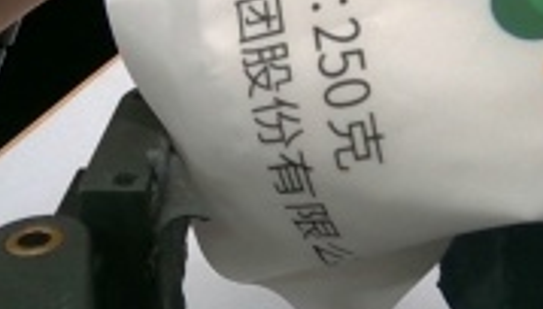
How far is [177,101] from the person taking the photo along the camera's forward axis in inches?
3.36

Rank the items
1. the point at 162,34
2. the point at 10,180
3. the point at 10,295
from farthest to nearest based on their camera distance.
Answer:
the point at 10,180, the point at 162,34, the point at 10,295

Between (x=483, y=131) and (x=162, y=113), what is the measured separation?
0.041 m

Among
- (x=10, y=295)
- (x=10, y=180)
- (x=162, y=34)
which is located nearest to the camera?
(x=10, y=295)

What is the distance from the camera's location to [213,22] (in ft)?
0.270

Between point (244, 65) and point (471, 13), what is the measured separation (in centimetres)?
2.7

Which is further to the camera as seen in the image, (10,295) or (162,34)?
(162,34)

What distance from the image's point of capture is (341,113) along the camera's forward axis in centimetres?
7.8

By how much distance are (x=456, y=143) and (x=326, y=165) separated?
1.5 cm

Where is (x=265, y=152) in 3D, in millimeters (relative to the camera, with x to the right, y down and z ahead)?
(-1, 0, 82)

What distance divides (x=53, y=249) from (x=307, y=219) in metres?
0.031

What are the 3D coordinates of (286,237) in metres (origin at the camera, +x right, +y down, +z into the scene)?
(0.002, 0.011, 0.088)

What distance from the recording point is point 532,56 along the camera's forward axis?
0.072 m

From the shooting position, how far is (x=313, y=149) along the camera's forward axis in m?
0.080

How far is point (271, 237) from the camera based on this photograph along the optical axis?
89mm

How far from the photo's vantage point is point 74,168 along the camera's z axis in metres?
0.390

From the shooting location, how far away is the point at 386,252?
0.093 metres

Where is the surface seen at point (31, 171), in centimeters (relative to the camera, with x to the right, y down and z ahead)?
(-14.8, 1.0, 40.4)

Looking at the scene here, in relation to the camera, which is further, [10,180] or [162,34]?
[10,180]

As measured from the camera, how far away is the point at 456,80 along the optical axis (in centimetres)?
7.4

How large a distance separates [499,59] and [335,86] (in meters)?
0.018
